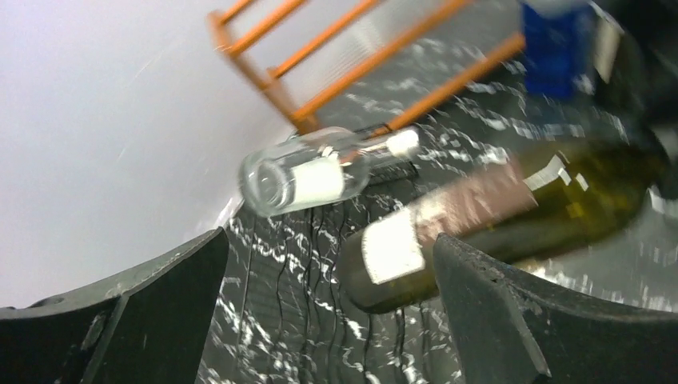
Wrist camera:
Q: quick one: does the blue bottle @ (559, 20) move right or left to get to the labelled bottle @ (309, 172)?
A: Left.
Q: Holding the camera still, in which sideways direction must the wine bottle @ (540, 204) be moved to be centred in the image?
A: Left.
Q: which direction in depth does the labelled bottle @ (309, 172) travel to get to the wine bottle @ (540, 204): farther from the camera or closer to it?
A: Closer.
Q: If the wine bottle @ (540, 204) is the reference, is the blue bottle @ (559, 20) closer to the camera or farther away?
A: Farther.
